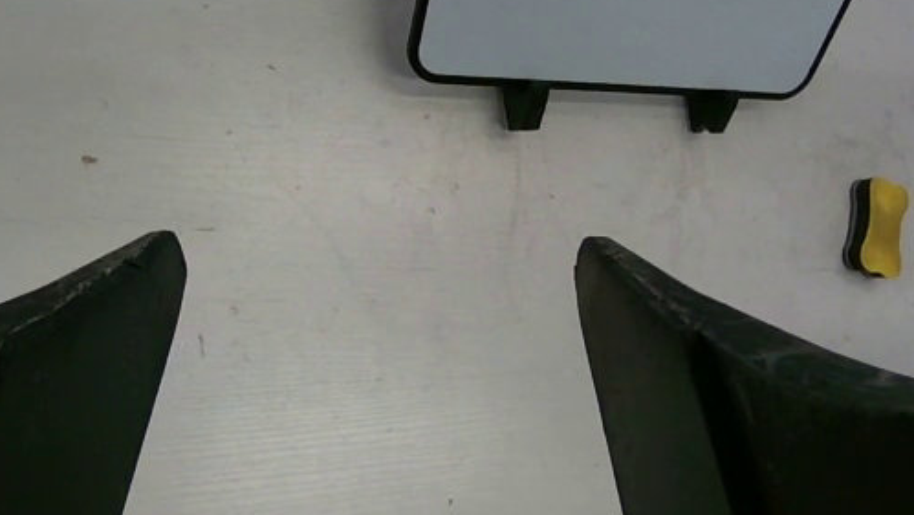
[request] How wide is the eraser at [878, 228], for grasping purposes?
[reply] approximately 0.039 m
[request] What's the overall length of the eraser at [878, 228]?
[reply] approximately 0.073 m
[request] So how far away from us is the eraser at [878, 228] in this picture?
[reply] approximately 0.525 m
